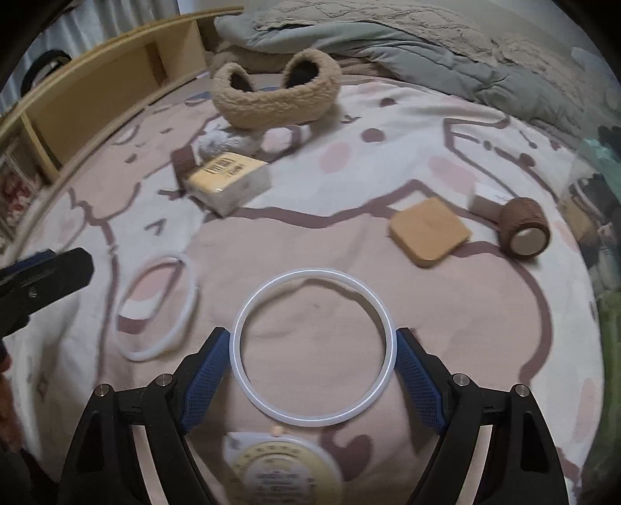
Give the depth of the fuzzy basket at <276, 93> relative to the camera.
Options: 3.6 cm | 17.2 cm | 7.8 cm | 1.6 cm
17.2 cm
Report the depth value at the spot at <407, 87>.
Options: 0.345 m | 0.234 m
0.234 m
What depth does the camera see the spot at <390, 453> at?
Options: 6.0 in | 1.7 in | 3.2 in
3.2 in
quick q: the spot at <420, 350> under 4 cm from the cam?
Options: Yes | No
No
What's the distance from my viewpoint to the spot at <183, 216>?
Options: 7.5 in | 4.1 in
7.5 in
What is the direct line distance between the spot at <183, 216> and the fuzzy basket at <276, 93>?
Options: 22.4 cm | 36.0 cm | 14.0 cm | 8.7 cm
14.0 cm
